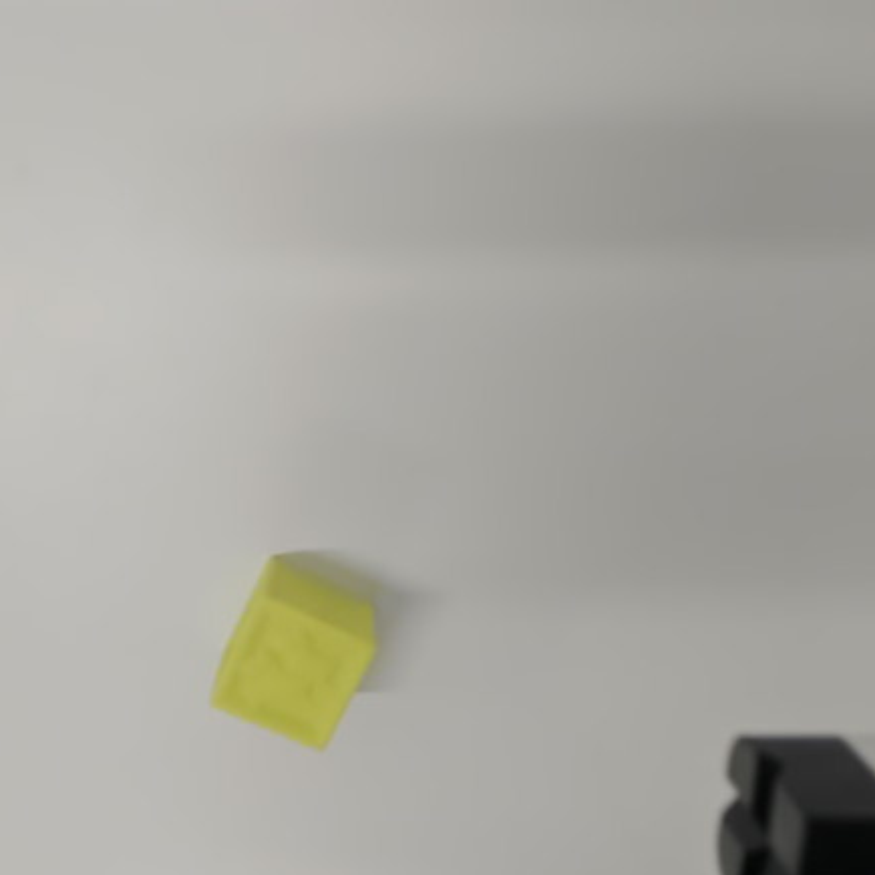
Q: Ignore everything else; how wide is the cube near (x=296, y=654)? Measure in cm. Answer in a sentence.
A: The cube near (x=296, y=654) is approximately 5.6 centimeters in width.
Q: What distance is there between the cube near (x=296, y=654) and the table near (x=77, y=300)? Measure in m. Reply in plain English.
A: Straight-line distance, the cube near (x=296, y=654) to the table near (x=77, y=300): 0.179 meters.
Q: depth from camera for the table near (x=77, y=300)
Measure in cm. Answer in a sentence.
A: In this image, the depth of the table near (x=77, y=300) is roughly 44.1 centimeters.
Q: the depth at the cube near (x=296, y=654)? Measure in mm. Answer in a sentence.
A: The camera sees the cube near (x=296, y=654) at a depth of 427 millimeters.
